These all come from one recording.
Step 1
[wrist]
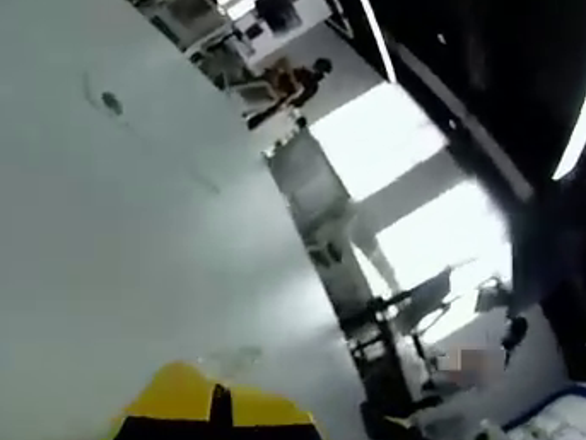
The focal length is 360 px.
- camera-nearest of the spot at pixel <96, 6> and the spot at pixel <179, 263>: The spot at pixel <179, 263>.
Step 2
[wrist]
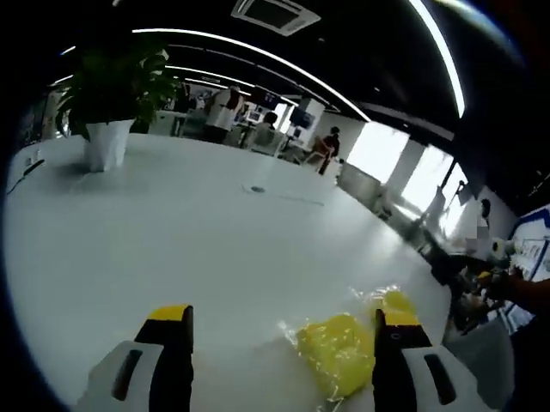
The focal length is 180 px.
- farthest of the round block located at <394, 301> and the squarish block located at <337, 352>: The round block.
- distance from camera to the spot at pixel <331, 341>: 6 inches.
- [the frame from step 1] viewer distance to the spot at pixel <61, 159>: 11 inches.
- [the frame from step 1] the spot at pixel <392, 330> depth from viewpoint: 37 inches.
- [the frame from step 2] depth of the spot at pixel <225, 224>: 12 inches.
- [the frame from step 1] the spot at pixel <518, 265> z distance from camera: 36 inches.
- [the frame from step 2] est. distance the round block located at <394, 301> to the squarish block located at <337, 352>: 6 inches.
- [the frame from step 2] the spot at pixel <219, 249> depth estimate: 10 inches.
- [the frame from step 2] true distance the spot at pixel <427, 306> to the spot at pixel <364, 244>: 10 inches.
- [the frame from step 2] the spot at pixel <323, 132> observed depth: 244 inches.
